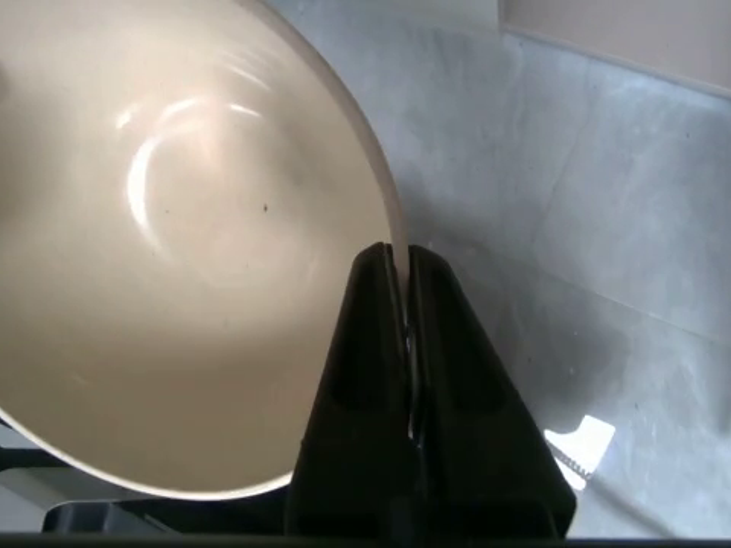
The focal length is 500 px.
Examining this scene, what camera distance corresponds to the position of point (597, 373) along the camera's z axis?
681mm

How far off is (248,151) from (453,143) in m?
0.552

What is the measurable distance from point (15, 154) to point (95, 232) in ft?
0.119

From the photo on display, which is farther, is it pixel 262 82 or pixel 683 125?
pixel 683 125

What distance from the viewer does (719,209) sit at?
2.039 ft

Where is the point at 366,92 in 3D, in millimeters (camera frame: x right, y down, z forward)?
(1, -259, 710)

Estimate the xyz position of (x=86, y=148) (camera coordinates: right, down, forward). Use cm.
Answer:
(-10.1, -4.6, 18.0)

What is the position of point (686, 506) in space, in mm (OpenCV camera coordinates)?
(423, 307, 658)

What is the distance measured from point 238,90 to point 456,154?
1.850ft

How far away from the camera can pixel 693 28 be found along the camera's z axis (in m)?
0.514

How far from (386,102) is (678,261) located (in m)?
0.440

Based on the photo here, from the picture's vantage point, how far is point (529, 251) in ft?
2.248

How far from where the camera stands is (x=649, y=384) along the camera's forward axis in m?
0.663

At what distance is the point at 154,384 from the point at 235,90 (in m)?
0.110

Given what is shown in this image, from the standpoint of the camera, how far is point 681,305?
64.3 centimetres

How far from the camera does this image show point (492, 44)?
663 millimetres

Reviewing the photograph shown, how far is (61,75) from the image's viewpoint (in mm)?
160

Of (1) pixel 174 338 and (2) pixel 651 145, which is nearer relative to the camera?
(1) pixel 174 338

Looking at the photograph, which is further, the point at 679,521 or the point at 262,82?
the point at 679,521

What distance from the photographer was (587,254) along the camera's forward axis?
667 millimetres
